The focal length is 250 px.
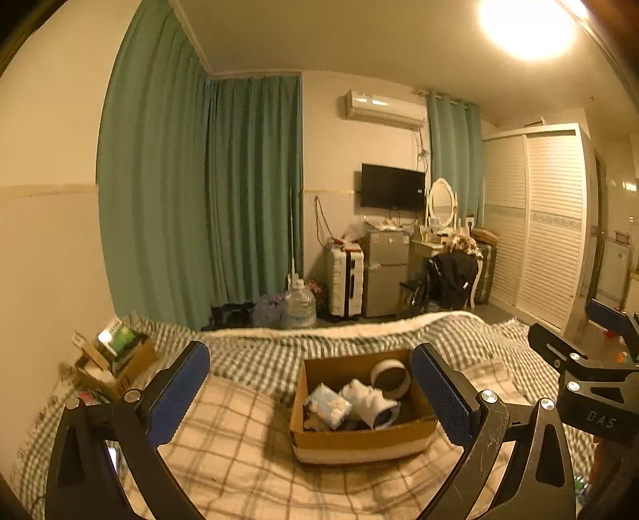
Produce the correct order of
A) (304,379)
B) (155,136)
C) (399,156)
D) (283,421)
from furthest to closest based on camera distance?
(399,156) > (155,136) > (304,379) > (283,421)

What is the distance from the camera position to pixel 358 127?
214.1 cm

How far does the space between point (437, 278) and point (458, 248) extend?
0.934 feet

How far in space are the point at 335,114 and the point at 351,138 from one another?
0.31 metres

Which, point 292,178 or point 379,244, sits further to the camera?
point 292,178

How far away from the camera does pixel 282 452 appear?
0.32 meters

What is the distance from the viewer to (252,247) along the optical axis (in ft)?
7.72

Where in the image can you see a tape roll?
(390, 378)

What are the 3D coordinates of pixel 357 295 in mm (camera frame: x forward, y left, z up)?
(2121, -413, -189)

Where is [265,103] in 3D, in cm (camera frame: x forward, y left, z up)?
(199.4, 44.0, 169.3)

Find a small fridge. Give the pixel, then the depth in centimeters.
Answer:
(383, 272), 211.2 centimeters

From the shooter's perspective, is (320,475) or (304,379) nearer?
(320,475)

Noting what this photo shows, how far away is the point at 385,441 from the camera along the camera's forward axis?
0.28 meters

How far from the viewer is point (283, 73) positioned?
1.93m

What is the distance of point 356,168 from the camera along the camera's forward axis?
2.25 meters

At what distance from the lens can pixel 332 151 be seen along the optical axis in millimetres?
2194

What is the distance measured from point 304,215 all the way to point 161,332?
6.209 feet

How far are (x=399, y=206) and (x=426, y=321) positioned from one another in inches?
69.89

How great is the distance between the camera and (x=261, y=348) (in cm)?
57.5

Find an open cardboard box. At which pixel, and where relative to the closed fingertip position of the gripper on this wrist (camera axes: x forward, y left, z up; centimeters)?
[360,438], offset (14.7, -6.9, -19.0)

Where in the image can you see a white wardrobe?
[539,224]

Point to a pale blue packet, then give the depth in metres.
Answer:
[330,404], 0.374 metres
